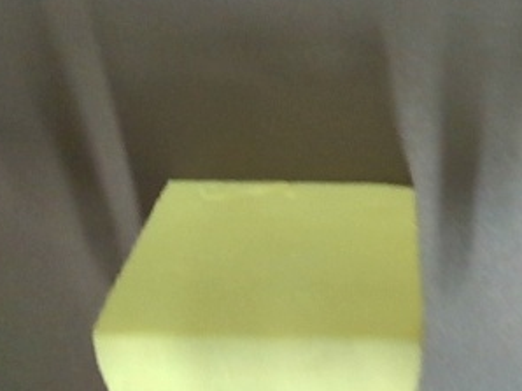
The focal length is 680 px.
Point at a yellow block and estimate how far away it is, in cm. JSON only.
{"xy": [261, 356], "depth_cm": 12.5}
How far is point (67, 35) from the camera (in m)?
0.15
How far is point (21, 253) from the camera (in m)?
0.19
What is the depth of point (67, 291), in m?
0.20
